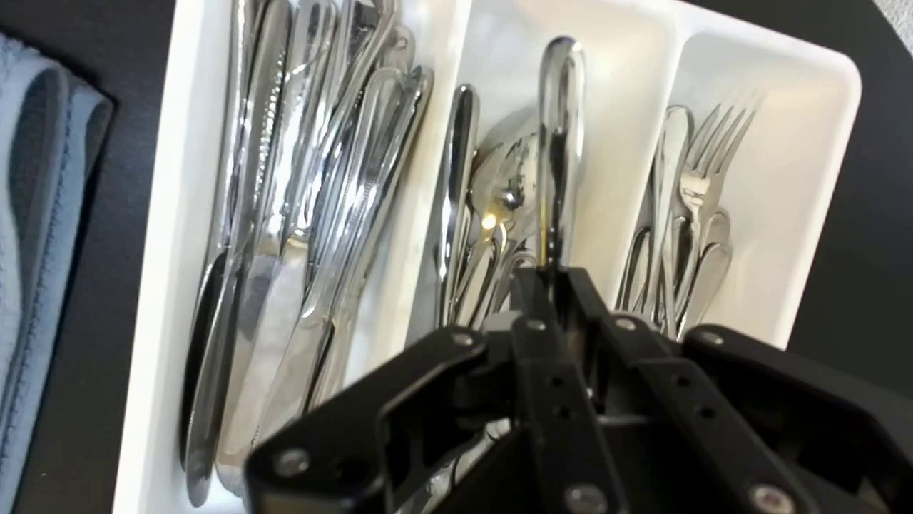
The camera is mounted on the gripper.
What's the physical length of the utensil located at column 562, row 58?
6.9 centimeters

What does the utensil located at column 562, row 58 measure across?
1.2 centimeters

Between the blue towel located at column 55, row 113 and the utensil located at column 562, row 58, which is further from where the shot was taken?
the blue towel

